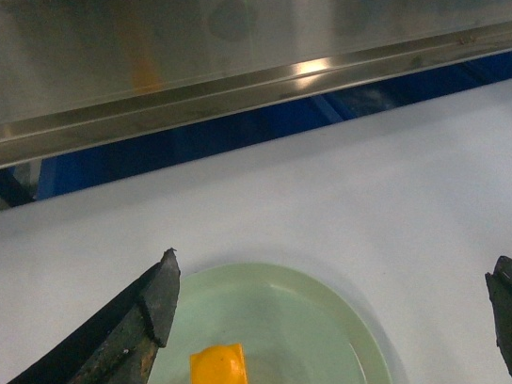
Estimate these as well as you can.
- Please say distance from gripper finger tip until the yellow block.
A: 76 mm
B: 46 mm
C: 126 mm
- C
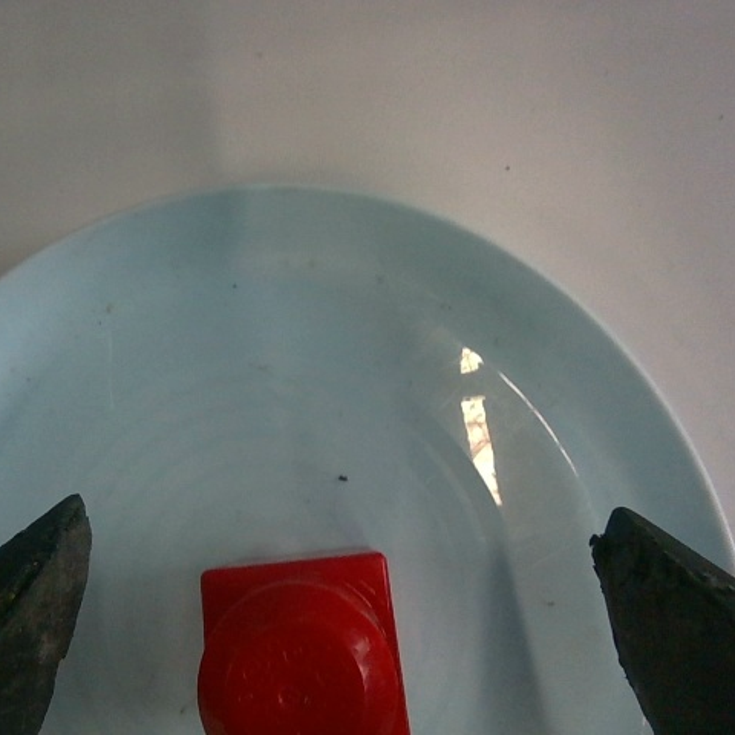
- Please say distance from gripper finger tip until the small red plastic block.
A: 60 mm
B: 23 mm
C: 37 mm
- B
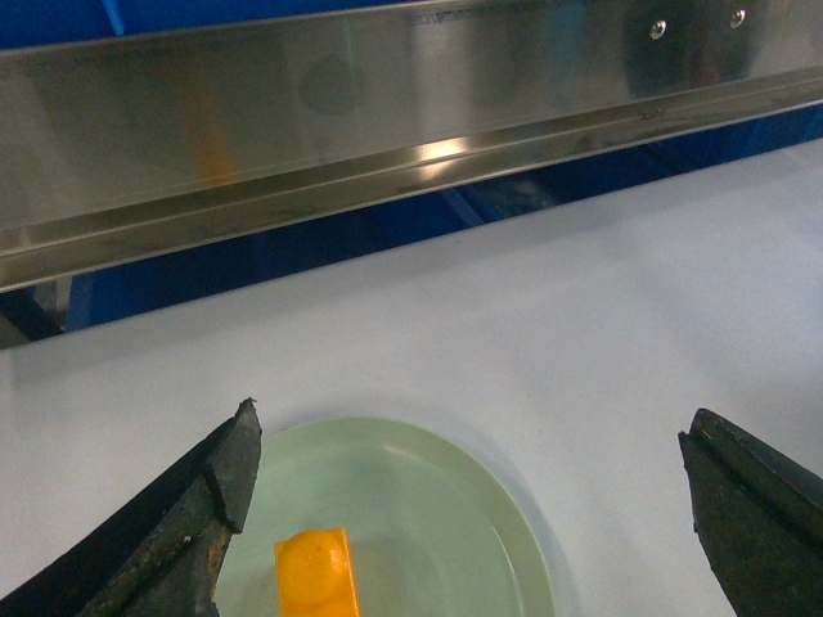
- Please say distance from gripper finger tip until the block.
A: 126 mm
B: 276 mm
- A
